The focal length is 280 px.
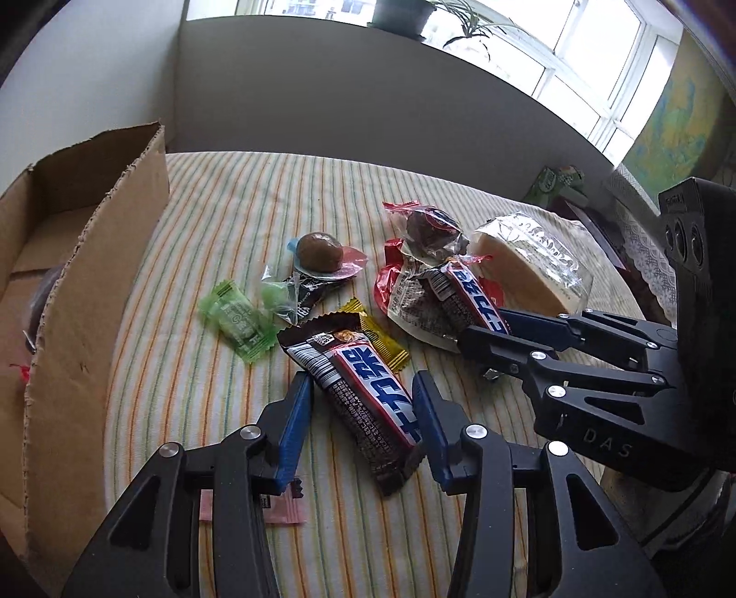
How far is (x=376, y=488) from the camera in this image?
102 mm

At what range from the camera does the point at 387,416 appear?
10.3 centimetres

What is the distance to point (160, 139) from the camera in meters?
0.124

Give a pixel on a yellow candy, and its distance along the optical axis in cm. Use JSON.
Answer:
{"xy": [382, 341], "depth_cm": 14.4}

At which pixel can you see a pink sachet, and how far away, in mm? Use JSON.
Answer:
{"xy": [285, 506], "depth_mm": 87}

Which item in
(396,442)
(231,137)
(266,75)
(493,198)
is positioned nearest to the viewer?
(396,442)

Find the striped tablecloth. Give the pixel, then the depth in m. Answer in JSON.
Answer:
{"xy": [258, 193], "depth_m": 0.200}

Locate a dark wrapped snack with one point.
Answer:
(42,295)

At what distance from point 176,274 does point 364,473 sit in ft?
0.477

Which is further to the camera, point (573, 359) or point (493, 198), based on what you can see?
point (493, 198)

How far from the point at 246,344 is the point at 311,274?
5.2 centimetres

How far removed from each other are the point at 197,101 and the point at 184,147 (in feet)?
0.423

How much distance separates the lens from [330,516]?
9.0 cm

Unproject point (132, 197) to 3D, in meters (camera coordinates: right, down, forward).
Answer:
(-0.122, -0.058, 0.104)

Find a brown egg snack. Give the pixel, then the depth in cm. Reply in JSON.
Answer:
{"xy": [320, 252], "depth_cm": 15.4}

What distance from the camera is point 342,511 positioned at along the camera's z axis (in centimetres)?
9.3

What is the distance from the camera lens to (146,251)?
0.143m

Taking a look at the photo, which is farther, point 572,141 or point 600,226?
point 600,226

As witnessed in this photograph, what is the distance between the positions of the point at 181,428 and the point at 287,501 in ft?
0.175

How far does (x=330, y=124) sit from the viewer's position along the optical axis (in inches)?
22.73

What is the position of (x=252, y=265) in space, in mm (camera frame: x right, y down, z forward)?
(-66, -24, 159)

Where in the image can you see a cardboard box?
(92, 258)

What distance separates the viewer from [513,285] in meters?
0.204
